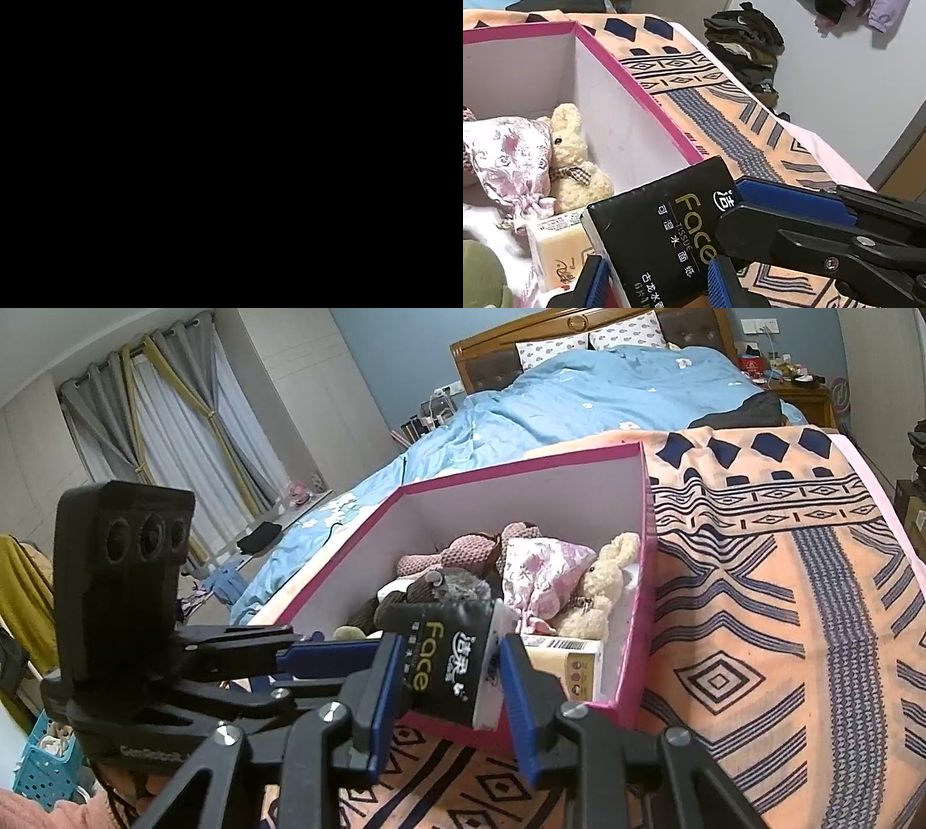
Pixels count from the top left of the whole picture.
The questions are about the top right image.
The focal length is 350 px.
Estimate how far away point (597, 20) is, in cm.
54.7
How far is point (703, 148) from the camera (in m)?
0.402
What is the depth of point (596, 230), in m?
0.117
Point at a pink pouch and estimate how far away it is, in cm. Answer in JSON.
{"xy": [517, 151], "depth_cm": 23.6}
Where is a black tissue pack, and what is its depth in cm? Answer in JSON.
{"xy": [664, 247], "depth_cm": 12.4}
